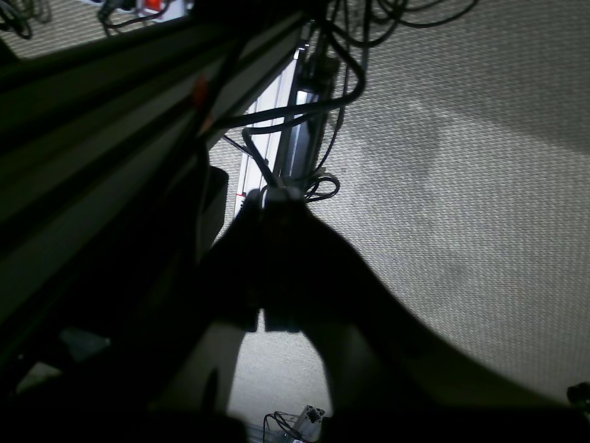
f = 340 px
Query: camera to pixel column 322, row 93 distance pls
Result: 51.3 cm.
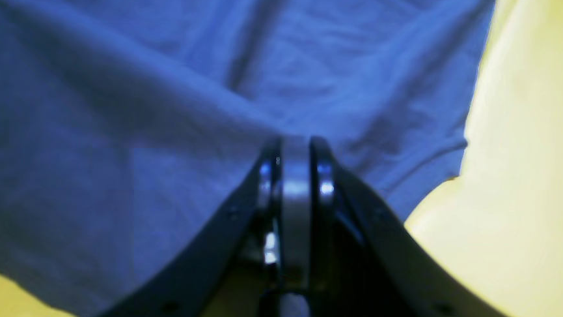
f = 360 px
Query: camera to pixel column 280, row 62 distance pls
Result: 21.2 cm.
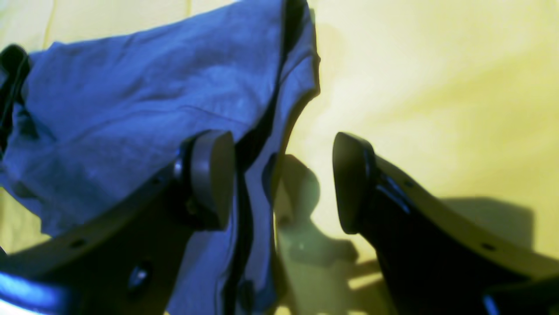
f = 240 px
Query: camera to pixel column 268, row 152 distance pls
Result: 15.7 cm.
